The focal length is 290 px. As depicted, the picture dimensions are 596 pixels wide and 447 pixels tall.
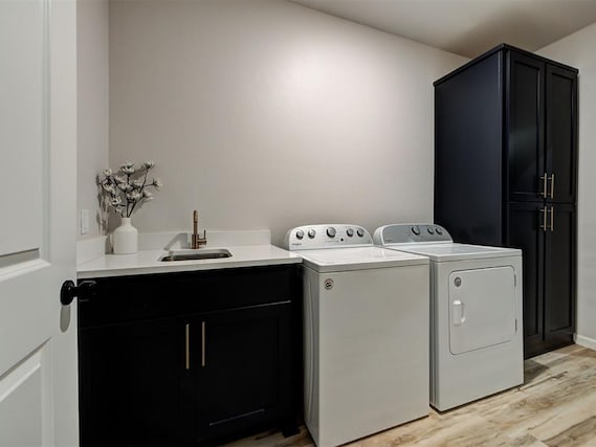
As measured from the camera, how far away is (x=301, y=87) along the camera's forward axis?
2.18 m

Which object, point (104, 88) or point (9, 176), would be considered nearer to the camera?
point (9, 176)

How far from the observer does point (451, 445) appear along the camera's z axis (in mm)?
1398

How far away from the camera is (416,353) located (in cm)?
158

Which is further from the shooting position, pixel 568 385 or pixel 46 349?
pixel 568 385

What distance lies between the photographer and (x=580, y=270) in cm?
243

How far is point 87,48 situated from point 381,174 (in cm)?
208

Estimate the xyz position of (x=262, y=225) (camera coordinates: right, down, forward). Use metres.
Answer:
(-0.25, 0.02, 2.08)

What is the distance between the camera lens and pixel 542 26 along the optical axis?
7.82 ft

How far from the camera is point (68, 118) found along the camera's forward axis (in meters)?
0.76

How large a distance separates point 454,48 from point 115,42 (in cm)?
276

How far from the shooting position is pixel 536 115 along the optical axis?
7.16ft

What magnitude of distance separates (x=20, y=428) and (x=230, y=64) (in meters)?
2.06

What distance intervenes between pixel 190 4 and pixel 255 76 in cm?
58

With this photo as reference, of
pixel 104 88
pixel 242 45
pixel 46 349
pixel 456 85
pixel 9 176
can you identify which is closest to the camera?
pixel 9 176

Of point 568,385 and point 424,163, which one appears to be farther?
point 424,163

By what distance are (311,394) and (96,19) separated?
2.25 m

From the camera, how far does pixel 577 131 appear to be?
2436 millimetres

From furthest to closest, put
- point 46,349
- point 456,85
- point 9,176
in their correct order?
point 456,85
point 46,349
point 9,176

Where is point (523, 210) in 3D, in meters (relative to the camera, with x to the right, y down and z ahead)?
(1.67, -0.09, 2.13)

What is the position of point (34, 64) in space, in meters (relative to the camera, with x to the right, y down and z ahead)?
(-0.55, -0.33, 0.61)

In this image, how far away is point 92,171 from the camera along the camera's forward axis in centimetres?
150

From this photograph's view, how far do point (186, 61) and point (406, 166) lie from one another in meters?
1.91
